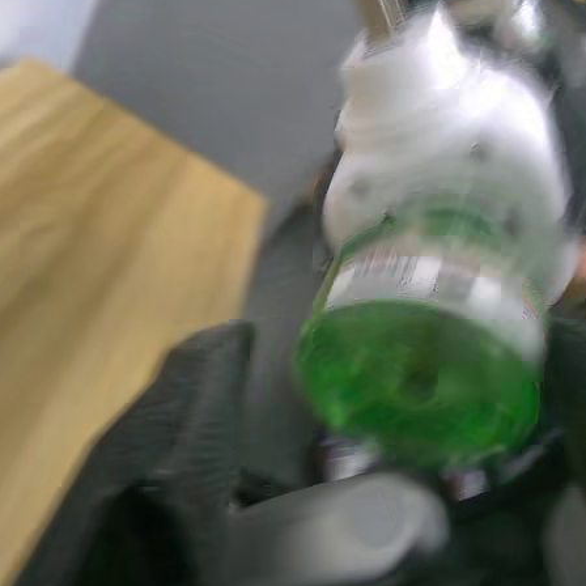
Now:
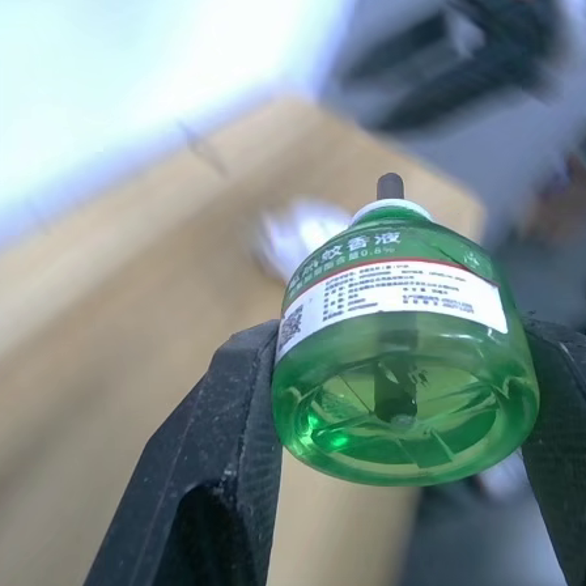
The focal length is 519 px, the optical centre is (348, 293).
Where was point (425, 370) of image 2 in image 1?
moved
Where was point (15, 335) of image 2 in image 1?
out of view
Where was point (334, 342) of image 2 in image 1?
moved
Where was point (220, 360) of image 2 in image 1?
on the gripper
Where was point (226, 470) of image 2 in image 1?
on the gripper
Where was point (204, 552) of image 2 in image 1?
on the gripper
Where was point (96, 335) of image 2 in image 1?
out of view
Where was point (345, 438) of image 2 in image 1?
moved
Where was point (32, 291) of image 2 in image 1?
out of view
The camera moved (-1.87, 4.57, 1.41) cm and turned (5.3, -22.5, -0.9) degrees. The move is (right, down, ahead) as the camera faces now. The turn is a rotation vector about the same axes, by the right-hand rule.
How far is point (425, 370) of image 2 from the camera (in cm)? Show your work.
Match in image 1: it moved, so can't triangulate
Depth ≈ 7.0 cm
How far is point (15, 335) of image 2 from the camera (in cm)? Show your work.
Match in image 1: out of view, so can't triangulate
Depth ≈ 27.6 cm
